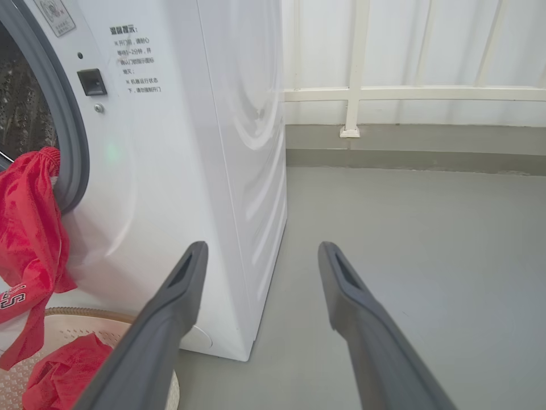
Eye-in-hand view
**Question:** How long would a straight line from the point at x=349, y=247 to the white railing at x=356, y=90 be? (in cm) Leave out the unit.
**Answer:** 53.6

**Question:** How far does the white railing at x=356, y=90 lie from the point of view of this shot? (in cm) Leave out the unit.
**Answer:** 91.6

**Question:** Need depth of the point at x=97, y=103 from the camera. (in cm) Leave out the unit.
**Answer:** 23.4

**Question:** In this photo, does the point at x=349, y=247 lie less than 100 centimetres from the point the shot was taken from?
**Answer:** yes

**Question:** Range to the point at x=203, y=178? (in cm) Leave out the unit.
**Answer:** 24.5

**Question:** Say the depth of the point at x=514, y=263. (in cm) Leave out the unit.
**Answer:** 61.6

